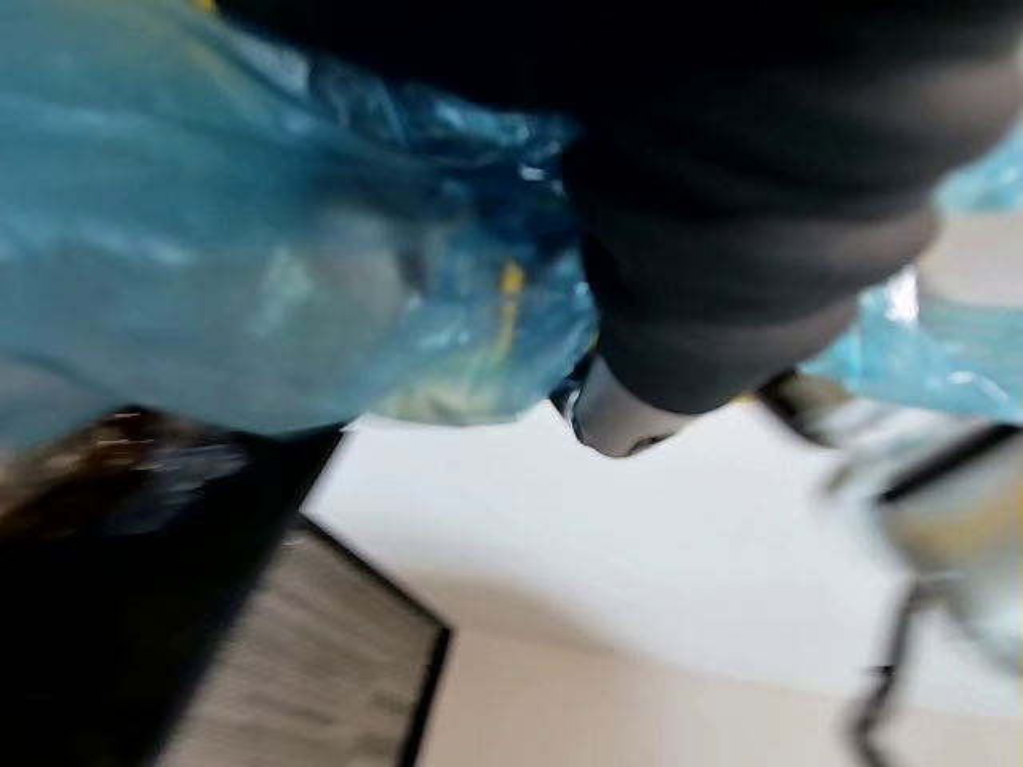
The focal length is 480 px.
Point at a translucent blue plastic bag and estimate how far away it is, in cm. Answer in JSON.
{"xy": [264, 238], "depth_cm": 7.6}
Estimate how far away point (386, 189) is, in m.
0.080
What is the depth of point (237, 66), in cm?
7.2
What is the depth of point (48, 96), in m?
0.067
